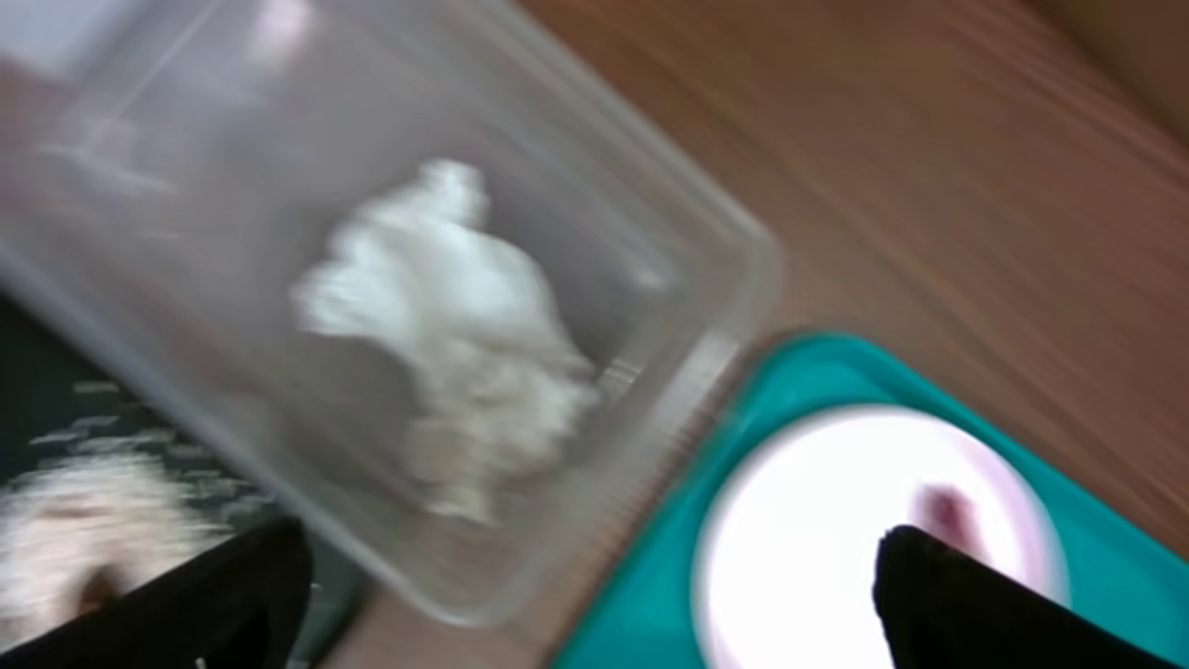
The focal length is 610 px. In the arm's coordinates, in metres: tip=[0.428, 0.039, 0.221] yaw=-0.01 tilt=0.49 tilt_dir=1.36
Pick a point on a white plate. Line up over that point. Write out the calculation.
White plate: at (831, 482)
Spot straight below the gripper: (550, 418)
Offset right in the image ~ 0.150 m
Offset up in the image ~ -0.036 m
Image right, in the arm's axes = (cos(yaw), sin(yaw)) = (cos(-0.01), sin(-0.01)) = (1.000, -0.010)
Image up, in the arm's axes = (-sin(yaw), cos(yaw)) = (0.010, 1.000)
Move = offset right * image right + offset up * image up = 0.150 * (1.000, -0.010) + (-0.036) * (0.010, 1.000) = (0.150, -0.037) m
New position = tip + move = (0.428, 0.039) + (0.150, -0.037) = (0.578, 0.002) m
Length of the move = sqrt(0.150**2 + (-0.037)**2) = 0.154 m
Lined up to begin with (within 0.02 m)? 0.154 >= 0.02, so no
